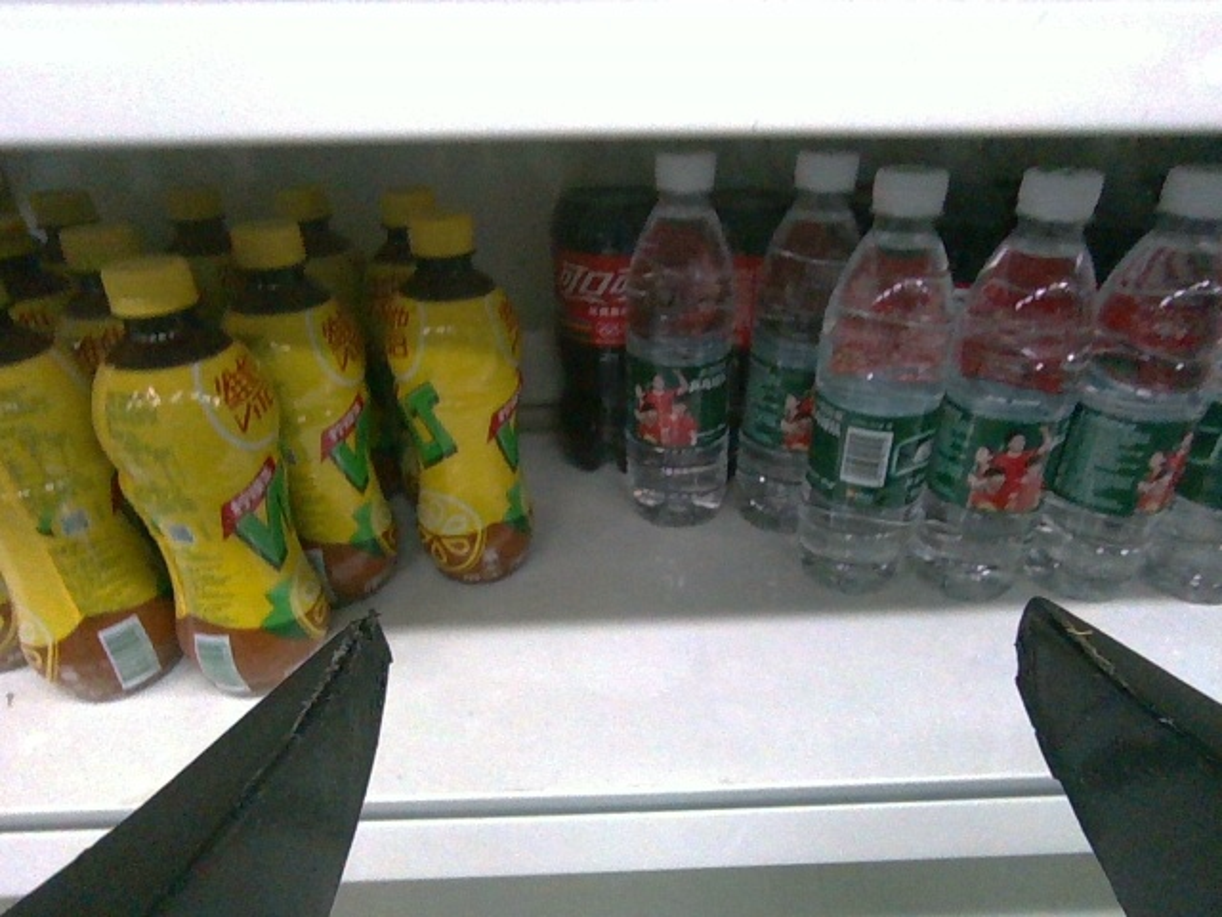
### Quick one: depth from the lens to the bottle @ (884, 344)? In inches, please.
14.3 in

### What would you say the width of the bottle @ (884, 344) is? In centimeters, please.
6.2 cm

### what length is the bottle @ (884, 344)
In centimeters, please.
22.3 cm

